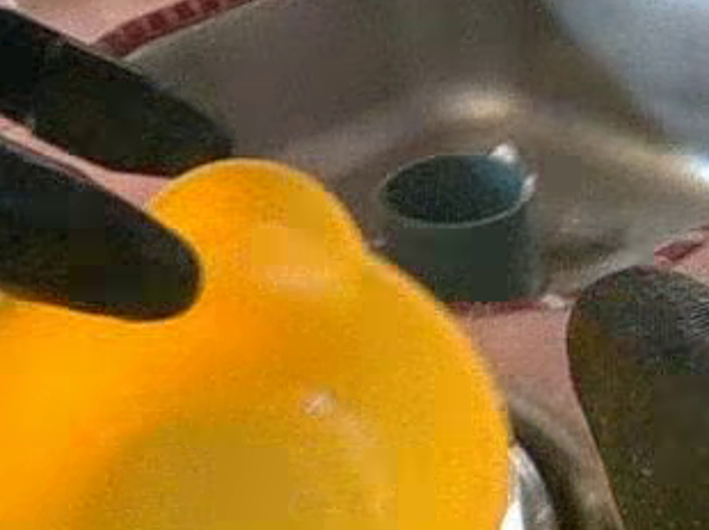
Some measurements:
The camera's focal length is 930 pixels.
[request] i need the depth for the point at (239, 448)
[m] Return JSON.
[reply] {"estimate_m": 0.206}
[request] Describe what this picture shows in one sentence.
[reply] Black gripper fingers are at a shiny yellow rounded object in the foreground, with a dark green-blue open cylinder and a silver metal basin behind it on a pinkish surface.
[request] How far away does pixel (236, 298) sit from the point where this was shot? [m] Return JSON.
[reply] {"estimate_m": 0.214}
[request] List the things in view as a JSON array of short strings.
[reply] ["shiny yellow rounded object", "dark green-blue cup-like cylinder", "silver metal basin", "black gripper fingers", "pinkish surface with dark red edging"]
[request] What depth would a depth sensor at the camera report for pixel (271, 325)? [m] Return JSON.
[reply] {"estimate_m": 0.214}
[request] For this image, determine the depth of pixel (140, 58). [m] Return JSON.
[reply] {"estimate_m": 0.591}
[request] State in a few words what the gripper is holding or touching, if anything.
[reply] a shiny yellow rounded object
